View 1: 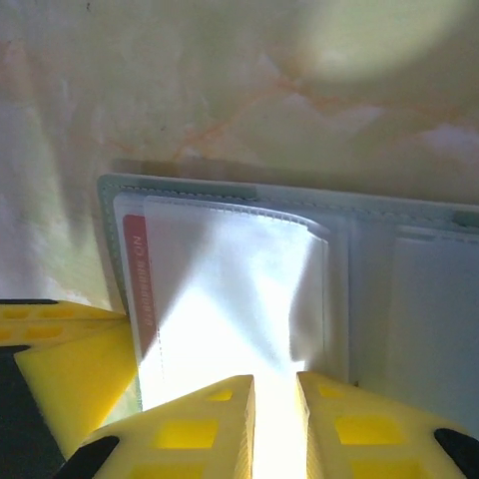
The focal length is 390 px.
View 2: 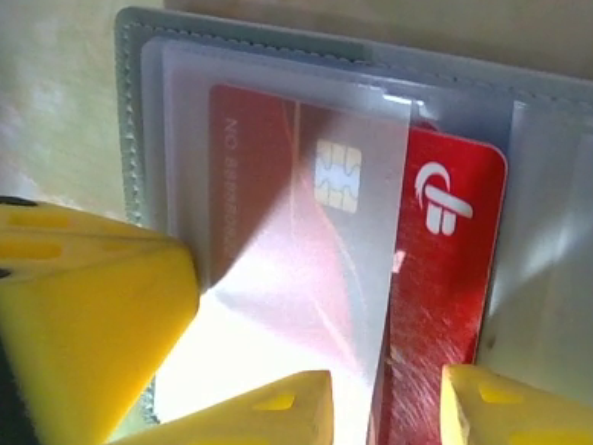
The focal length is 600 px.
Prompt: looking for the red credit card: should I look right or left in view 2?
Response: right

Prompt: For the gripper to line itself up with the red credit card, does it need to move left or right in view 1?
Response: left

